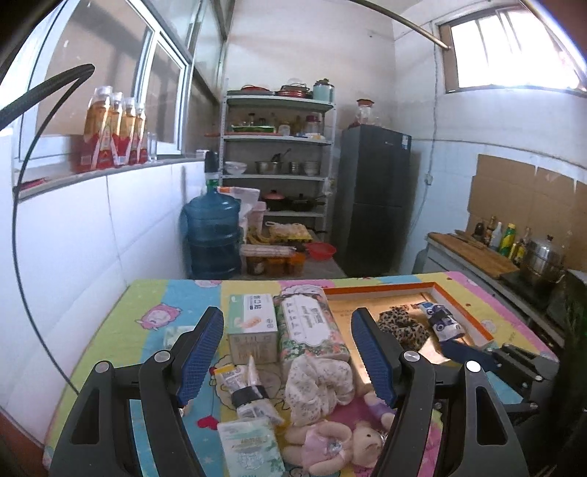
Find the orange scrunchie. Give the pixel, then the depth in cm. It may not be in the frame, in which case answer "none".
none
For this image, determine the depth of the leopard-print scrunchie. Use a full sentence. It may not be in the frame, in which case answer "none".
The leopard-print scrunchie is at a depth of 34 cm.
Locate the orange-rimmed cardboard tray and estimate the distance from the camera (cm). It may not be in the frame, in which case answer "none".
(459, 308), 38 cm
